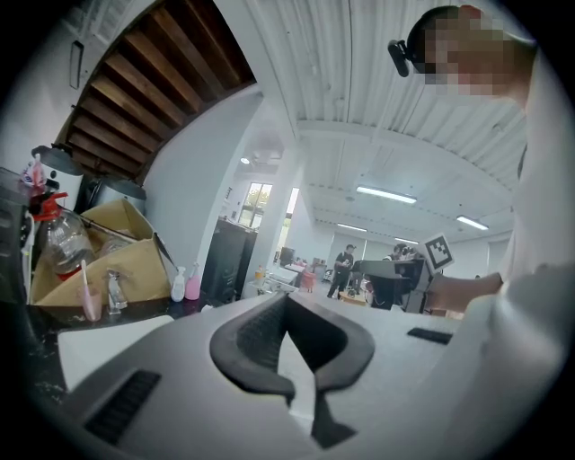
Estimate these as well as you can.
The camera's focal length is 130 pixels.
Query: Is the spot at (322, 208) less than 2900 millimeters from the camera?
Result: No.
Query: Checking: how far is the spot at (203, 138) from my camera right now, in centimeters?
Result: Around 118.6 centimeters.
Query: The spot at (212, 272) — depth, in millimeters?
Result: Around 1172 millimeters.
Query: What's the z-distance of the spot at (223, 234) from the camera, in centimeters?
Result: Around 123.4 centimeters.
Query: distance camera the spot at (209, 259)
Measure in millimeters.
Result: Around 1161 millimeters.
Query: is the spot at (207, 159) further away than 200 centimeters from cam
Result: No.
